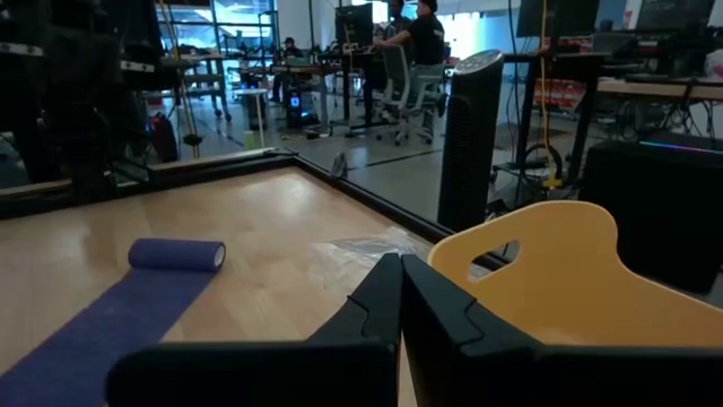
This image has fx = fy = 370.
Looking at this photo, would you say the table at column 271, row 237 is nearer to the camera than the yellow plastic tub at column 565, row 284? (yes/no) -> no
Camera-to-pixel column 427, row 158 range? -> 3.62 meters
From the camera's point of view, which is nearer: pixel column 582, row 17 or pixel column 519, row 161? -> pixel column 582, row 17
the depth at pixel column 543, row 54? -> 2.18 meters
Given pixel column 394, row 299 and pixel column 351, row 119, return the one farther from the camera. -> pixel column 351, row 119
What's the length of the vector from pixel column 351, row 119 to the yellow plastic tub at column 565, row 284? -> 4.77 meters
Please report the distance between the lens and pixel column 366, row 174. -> 3.21 meters
